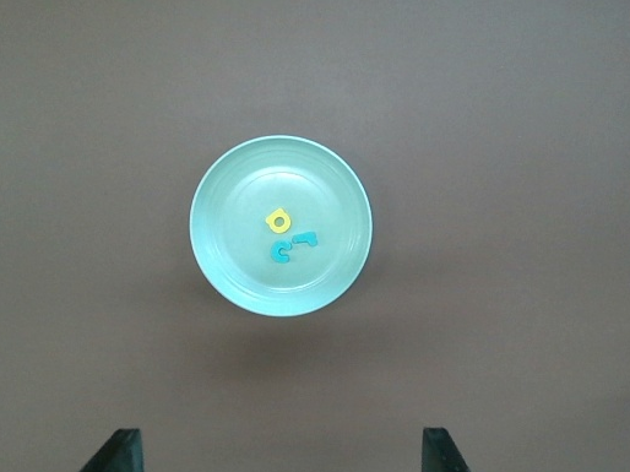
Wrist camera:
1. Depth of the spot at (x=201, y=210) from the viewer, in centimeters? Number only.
51.8
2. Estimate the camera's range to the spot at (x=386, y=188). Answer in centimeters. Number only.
53.8
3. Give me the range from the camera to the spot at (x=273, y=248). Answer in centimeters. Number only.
53.6
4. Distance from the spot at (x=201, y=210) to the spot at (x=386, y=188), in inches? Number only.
8.1
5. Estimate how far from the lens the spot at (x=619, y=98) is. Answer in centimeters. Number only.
53.0
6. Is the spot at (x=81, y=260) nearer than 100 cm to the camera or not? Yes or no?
yes
